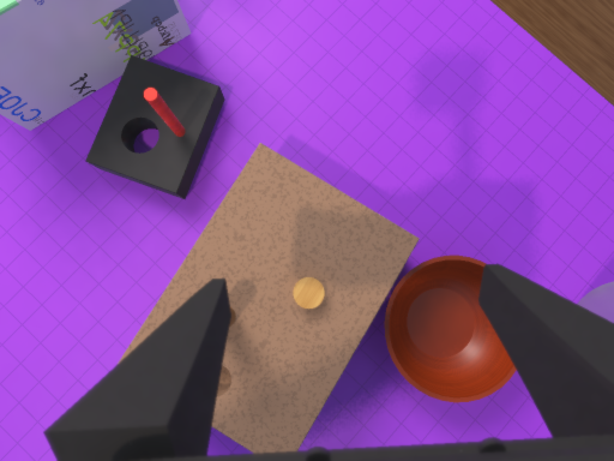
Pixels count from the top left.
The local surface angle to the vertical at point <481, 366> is 36 degrees.
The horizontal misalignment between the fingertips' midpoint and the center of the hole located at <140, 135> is 16.8 cm.
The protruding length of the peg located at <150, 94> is 6.0 cm.
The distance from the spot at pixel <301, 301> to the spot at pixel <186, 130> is 14.9 cm.
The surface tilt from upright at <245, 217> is 90 degrees.
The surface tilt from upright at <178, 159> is 90 degrees.
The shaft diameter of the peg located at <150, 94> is 0.8 cm.
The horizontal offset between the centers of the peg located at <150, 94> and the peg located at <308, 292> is 14.4 cm.
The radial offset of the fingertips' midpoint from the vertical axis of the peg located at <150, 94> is 15.0 cm.
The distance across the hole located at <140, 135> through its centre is 2.6 cm.
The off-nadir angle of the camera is 7 degrees.
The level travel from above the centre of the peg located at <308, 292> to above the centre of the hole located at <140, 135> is 16.1 cm.
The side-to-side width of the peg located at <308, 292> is 1.8 cm.
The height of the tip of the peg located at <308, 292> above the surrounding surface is 0.7 cm.
